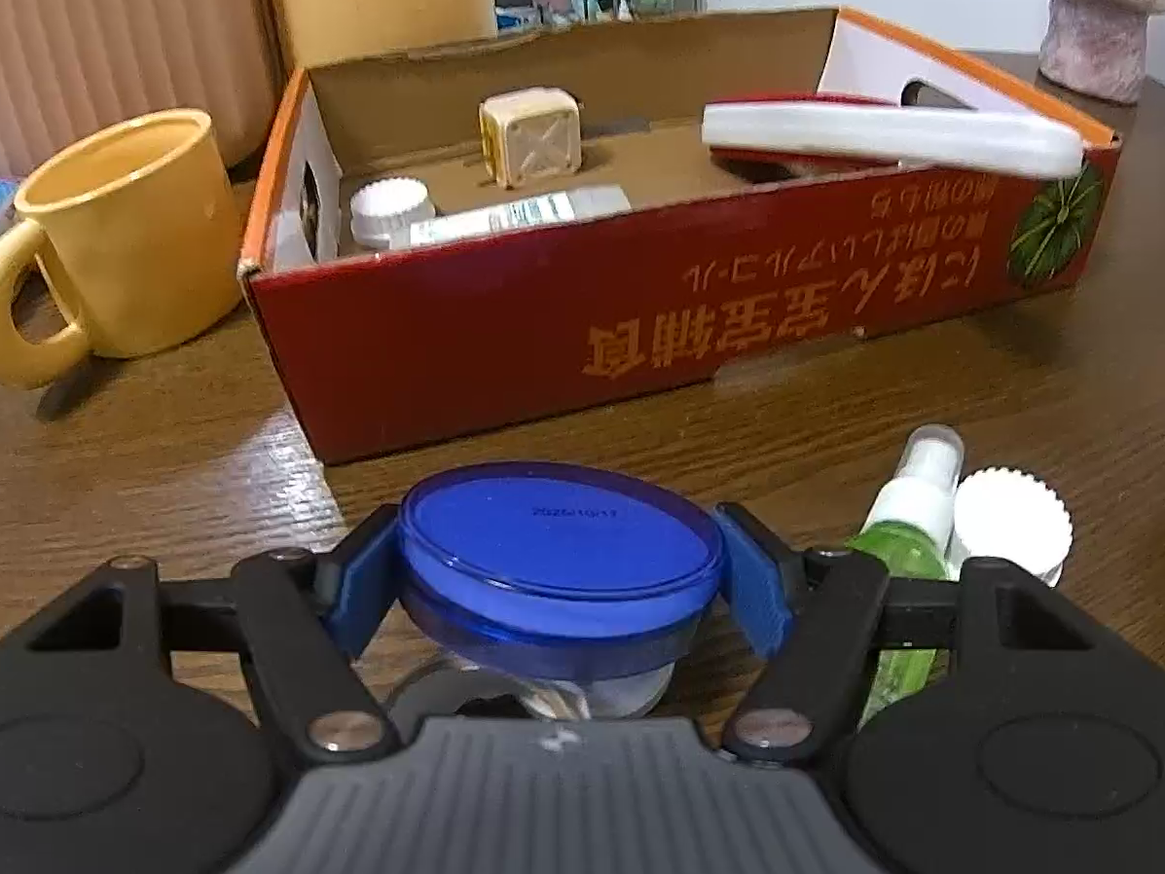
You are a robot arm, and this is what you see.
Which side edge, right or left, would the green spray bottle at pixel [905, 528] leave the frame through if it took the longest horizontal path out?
left
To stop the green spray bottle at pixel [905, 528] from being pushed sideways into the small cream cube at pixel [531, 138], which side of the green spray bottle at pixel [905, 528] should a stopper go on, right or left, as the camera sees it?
left
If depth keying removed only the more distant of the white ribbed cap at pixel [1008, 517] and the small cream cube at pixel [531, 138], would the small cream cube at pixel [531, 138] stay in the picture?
no
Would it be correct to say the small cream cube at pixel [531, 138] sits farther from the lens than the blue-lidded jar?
yes
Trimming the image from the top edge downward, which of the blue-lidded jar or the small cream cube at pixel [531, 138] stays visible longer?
the blue-lidded jar
